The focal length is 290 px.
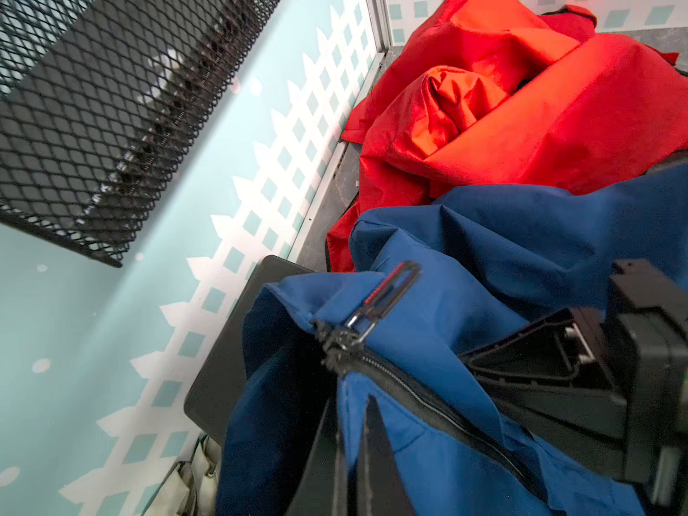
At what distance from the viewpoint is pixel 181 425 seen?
16.02 inches

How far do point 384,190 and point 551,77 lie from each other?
0.208 meters

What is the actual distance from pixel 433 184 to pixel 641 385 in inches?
11.96

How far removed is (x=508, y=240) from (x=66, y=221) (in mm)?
269

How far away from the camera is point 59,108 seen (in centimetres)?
11.1

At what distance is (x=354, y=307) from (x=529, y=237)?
198 millimetres

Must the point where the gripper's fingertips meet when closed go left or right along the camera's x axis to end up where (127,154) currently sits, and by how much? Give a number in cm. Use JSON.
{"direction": "left", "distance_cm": 10.3}

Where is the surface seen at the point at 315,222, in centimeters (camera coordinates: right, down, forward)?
(-5.1, -6.3, 53.1)

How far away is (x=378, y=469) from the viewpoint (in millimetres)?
66

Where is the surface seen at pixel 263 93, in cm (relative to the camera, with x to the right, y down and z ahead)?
(-11.8, -22.6, 42.0)

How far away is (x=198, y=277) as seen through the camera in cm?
38.6

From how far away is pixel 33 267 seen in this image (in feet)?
0.812

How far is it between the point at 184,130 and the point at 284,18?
38.3 cm

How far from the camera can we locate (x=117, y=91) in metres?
0.127

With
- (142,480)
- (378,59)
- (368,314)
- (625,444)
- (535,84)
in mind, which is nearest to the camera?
(368,314)

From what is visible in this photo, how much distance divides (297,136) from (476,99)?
0.305 meters

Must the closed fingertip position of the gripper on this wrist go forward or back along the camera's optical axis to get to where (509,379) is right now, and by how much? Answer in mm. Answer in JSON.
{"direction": "forward", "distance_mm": 54}

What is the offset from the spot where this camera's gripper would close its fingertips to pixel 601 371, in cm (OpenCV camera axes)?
(11.1, -0.1, 2.9)

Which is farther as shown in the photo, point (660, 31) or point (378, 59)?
point (378, 59)

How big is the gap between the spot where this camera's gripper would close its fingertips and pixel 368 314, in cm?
3.1

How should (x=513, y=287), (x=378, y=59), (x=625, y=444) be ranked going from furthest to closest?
(x=378, y=59) > (x=513, y=287) > (x=625, y=444)

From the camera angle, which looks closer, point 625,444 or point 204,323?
point 625,444

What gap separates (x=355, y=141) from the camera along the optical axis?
0.563 m

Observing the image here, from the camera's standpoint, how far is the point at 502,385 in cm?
14.8

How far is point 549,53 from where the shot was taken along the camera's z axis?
301mm

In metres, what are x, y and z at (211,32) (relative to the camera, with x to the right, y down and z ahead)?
(-0.074, -0.118, 0.160)

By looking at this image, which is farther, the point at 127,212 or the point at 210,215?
the point at 210,215
